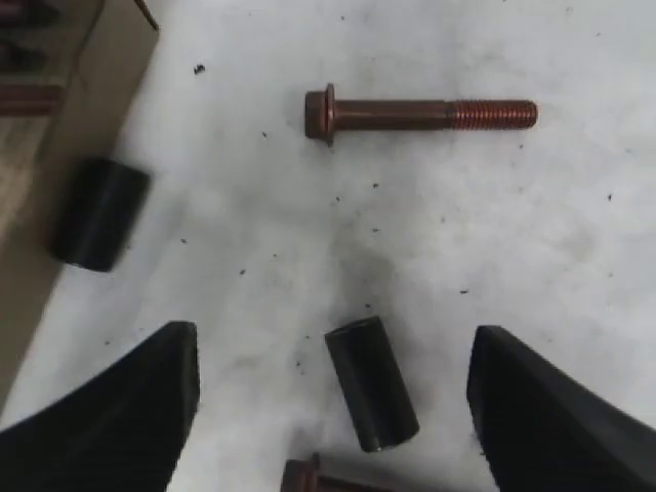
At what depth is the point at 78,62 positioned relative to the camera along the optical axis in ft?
0.468

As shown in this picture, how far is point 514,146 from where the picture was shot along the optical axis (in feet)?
0.557

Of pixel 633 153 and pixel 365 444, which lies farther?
pixel 633 153

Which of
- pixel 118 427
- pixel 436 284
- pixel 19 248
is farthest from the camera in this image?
pixel 436 284

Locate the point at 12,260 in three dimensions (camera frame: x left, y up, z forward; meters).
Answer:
(0.087, -0.010, 0.140)

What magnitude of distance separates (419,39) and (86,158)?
0.117m

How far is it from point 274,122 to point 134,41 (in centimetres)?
5.2

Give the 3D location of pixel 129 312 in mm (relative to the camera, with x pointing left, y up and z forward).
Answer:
(65, -29, 167)

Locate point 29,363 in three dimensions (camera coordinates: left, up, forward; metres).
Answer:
(0.096, -0.045, 0.164)

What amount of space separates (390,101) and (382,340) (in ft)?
0.253

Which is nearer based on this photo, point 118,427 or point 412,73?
point 118,427

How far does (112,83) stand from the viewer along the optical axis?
0.527ft

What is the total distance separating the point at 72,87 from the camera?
14.2 cm

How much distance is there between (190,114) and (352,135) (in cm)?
5.7

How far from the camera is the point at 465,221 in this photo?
16.6cm

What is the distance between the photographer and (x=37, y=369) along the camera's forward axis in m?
0.164

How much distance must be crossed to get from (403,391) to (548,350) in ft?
0.160

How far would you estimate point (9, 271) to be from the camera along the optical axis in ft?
0.459

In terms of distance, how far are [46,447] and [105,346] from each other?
0.105 m

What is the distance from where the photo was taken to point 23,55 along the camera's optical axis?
179 millimetres

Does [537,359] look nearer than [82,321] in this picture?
Yes

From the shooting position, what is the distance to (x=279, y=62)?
0.590 feet

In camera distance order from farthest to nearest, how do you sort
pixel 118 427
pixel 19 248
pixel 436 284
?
pixel 436 284 > pixel 19 248 > pixel 118 427
